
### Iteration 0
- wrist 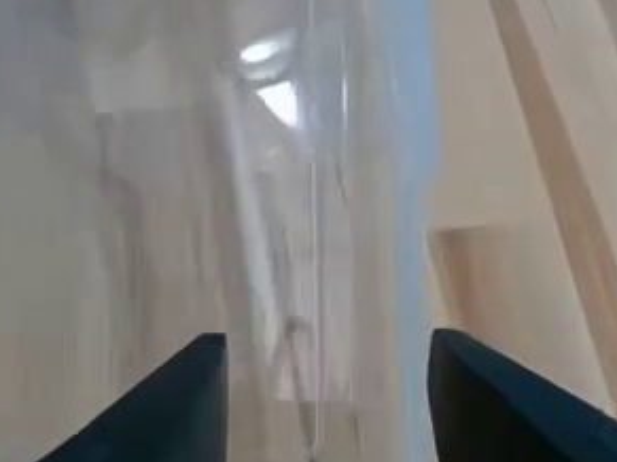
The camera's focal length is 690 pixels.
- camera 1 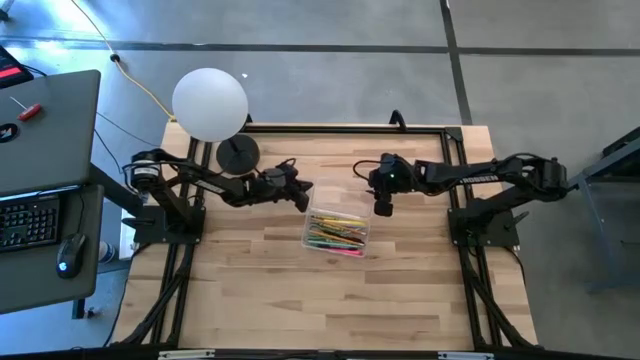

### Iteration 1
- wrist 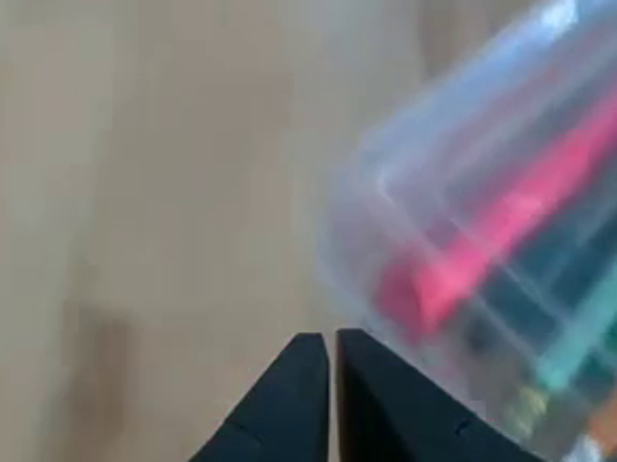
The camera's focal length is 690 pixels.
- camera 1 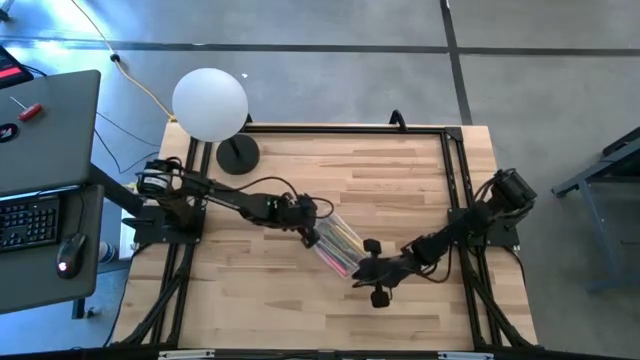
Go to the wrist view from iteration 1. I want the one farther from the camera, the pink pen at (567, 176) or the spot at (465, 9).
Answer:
spot at (465, 9)
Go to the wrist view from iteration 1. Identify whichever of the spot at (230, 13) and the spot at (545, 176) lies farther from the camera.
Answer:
spot at (230, 13)
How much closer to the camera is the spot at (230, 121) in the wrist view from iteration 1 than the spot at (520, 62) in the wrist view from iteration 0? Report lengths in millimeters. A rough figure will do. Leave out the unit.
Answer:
51
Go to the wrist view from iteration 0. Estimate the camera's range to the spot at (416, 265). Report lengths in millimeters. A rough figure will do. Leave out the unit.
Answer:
195
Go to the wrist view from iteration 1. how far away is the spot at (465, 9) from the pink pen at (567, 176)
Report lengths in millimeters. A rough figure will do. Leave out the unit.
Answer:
64
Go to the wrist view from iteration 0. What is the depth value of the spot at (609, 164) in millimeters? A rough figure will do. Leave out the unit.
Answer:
227
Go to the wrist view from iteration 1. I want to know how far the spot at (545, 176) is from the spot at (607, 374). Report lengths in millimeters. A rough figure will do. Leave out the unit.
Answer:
48
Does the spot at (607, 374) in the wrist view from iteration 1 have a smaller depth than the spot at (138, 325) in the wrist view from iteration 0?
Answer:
yes
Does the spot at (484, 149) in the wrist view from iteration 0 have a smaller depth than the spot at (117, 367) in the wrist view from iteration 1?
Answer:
no
